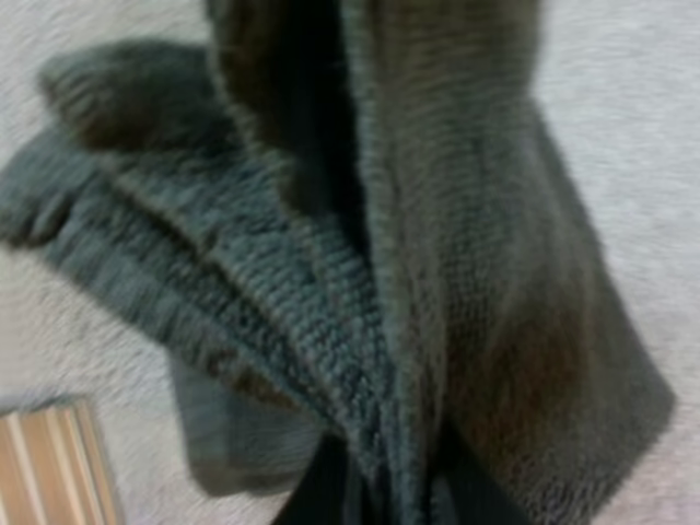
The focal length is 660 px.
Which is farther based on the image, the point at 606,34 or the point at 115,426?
the point at 115,426

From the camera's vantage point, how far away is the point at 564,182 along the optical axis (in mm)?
201

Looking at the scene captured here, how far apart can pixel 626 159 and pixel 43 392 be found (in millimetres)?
265

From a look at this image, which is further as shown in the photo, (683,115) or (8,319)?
(8,319)

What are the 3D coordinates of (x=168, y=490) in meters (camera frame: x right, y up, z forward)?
(-0.088, -0.097, 0.302)

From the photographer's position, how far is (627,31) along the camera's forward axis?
9.53 inches

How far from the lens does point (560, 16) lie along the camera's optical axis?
244 mm

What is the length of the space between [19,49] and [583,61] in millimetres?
227

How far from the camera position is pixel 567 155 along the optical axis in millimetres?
240

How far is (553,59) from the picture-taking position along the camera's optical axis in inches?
9.70

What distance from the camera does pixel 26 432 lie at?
30.4cm

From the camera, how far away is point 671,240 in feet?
0.825

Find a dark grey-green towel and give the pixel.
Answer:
[493,286]

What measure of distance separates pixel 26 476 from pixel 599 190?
0.278 meters

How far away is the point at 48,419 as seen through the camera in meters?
0.302

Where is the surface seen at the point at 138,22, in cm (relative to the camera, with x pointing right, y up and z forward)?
(-9.1, 10.1, 26.9)

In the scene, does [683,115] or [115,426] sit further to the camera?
[115,426]

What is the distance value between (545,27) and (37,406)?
0.874ft
